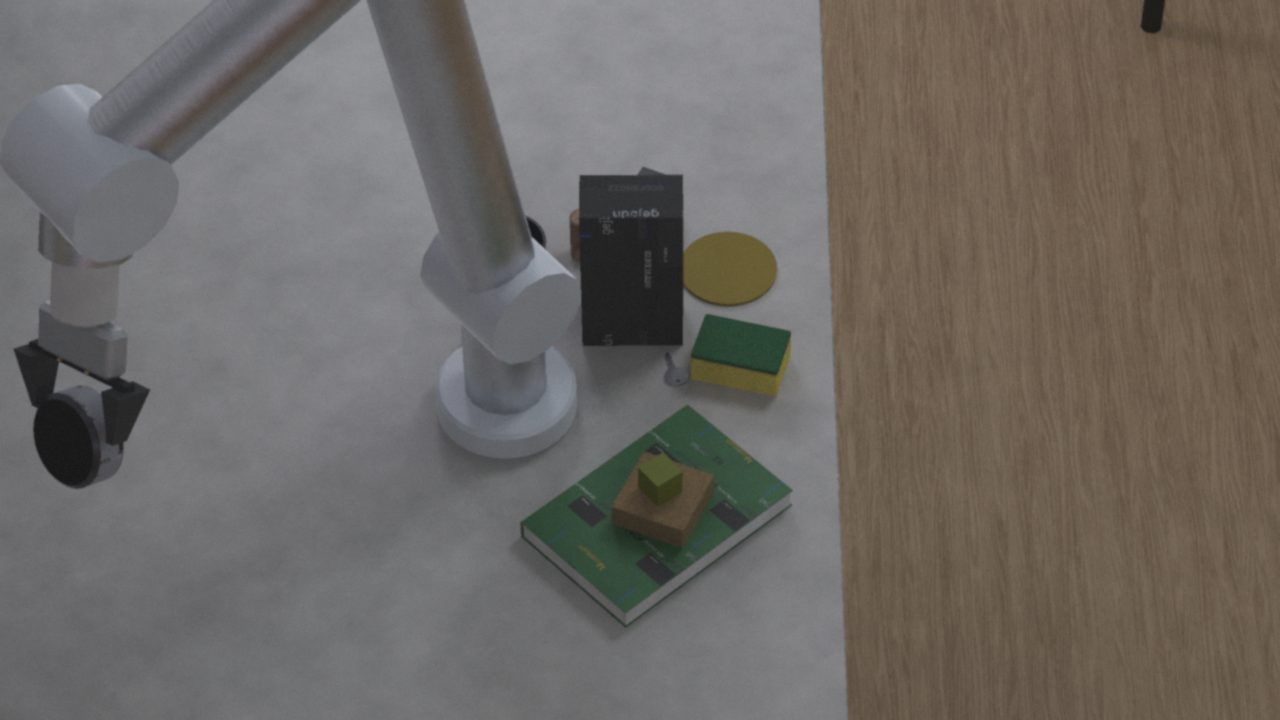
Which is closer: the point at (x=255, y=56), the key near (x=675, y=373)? point at (x=255, y=56)
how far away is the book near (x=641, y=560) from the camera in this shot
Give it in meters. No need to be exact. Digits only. 3.3
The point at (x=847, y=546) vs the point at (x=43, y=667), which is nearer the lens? point at (x=43, y=667)
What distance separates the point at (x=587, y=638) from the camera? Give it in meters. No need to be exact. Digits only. 3.3
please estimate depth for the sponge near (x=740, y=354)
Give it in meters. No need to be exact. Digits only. 3.5
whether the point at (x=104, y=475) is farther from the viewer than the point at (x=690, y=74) no
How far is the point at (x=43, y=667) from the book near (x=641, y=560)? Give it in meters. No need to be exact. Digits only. 0.6
